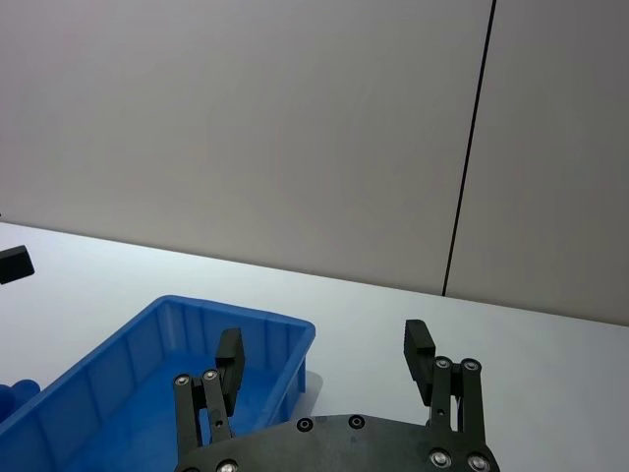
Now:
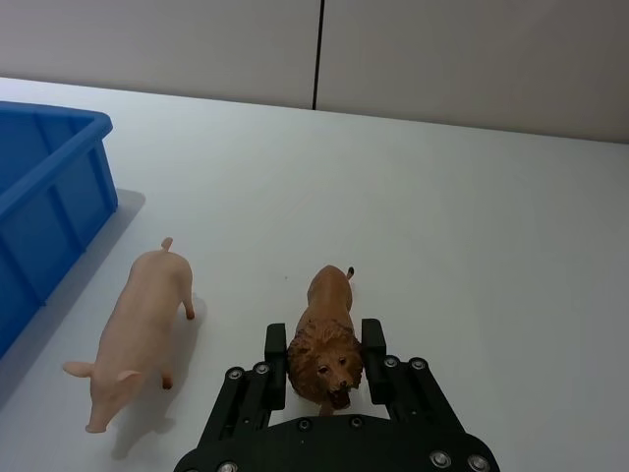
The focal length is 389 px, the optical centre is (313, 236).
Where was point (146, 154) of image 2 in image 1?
[316, 335]
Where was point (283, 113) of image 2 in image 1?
[419, 297]
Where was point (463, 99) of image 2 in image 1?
[586, 294]
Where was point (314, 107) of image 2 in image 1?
[444, 292]
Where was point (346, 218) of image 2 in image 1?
[491, 415]
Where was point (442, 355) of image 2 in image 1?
out of view
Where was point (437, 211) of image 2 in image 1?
[578, 416]
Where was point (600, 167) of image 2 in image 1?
out of view
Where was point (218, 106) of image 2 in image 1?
[365, 288]
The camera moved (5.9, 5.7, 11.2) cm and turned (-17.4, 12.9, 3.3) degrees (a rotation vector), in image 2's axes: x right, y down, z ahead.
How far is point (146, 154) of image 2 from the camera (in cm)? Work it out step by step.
Same point in image 1: (316, 335)
Lens distortion: small
Without the rotation = (316, 335) rotated by (17.4, -12.9, -3.3) degrees = (230, 217)
Shift in x = 230 − 146 = 84 px
Pixels from centre = 230 − 313 = -83 px
Depth = (focal length × move right − pixels from centre × move ahead) ÷ shift = (389 × 5.9 − (-83) × 11.2) ÷ 84 = (2295.1 − (-929.6)) ÷ 84 = 3224.7 ÷ 84 = 38.4 cm
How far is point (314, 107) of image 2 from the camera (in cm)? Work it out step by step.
Same point in image 1: (444, 292)
Lens distortion: small
Without the rotation = (444, 292) rotated by (17.4, -12.9, -3.3) degrees = (351, 168)
Shift in y = 168 − 107 = 61 px
Pixels from centre = 168 − 236 = -68 px
Depth = (focal length × move down − pixels from centre × move ahead) ÷ shift = (389 × 5.7 − (-68) × 11.2) ÷ 61 = (2217.3 − (-761.6)) ÷ 61 = 2978.9 ÷ 61 = 48.8 cm
